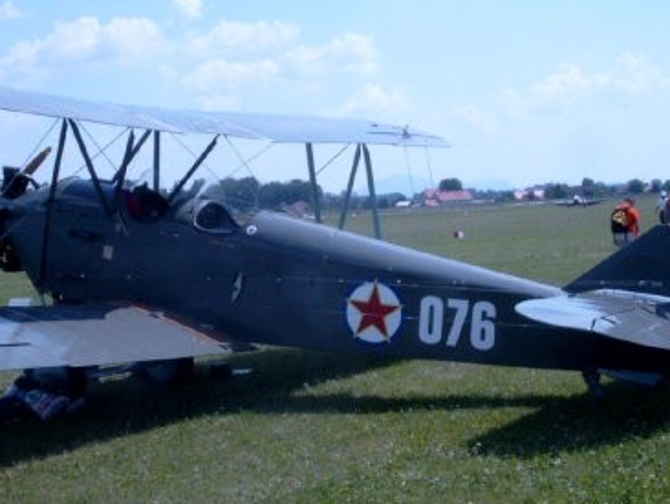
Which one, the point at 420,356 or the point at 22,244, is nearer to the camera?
the point at 420,356

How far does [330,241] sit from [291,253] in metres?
0.35

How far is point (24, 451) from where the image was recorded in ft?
22.5

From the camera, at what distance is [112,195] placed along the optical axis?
9.24 m

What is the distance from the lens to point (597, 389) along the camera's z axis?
7.07m

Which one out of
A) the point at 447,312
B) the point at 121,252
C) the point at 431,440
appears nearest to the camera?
the point at 431,440

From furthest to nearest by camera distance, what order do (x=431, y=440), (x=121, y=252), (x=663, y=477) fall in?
(x=121, y=252) → (x=431, y=440) → (x=663, y=477)

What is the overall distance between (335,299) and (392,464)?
2392 millimetres

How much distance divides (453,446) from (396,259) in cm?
215

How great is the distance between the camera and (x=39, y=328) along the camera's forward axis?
306 inches

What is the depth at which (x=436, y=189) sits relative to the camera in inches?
550

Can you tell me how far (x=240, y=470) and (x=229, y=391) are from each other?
2647 millimetres

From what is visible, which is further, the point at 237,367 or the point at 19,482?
the point at 237,367

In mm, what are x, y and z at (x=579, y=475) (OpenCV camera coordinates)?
(1358, 1243, 5438)

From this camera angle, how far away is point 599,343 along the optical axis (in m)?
7.11

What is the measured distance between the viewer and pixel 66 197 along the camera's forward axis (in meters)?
9.35

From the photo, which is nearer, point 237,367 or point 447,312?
point 447,312

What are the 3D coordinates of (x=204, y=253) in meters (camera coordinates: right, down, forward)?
(-1.18, 0.02, 8.74)

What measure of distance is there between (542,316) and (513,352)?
1.14 m

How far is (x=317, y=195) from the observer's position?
37.0ft

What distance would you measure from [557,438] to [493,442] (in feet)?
1.33

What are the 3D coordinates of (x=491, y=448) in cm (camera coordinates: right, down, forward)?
(99, 124, 616)

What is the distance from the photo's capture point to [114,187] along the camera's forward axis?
9.23 metres
